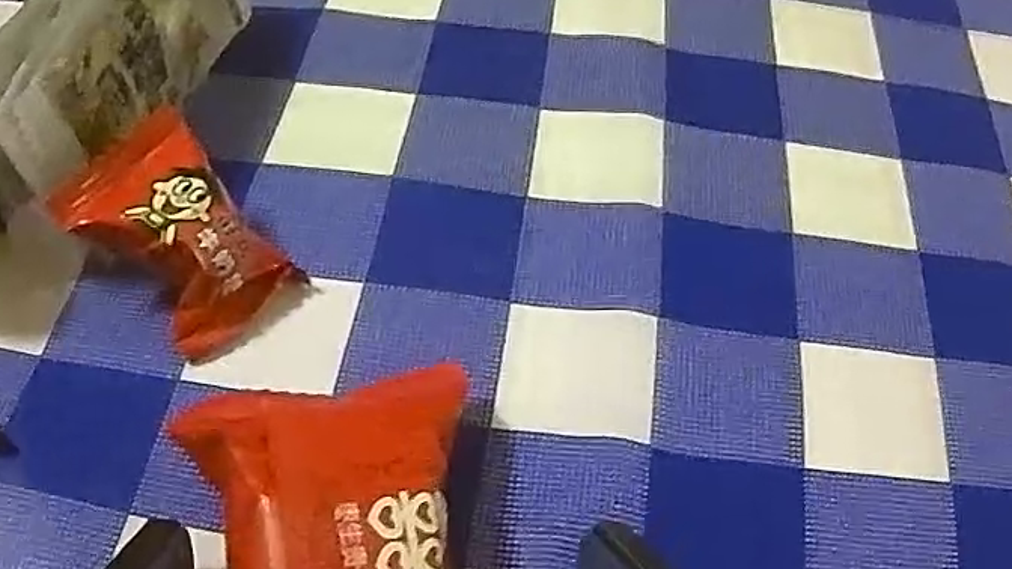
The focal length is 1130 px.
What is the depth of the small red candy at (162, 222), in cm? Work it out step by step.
True size ≈ 4.2 cm
Opposite edges: (104, 151), (249, 328)
Size in pixels = √((249 − 104)² + (328 − 151)²) = 229 px
Depth = focal length × true size ÷ size in pixels = 1130 × 4.2 ÷ 229 = 20.7 cm
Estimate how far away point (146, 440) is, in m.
0.189
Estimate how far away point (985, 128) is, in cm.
23.8
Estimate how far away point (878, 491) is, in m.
0.178
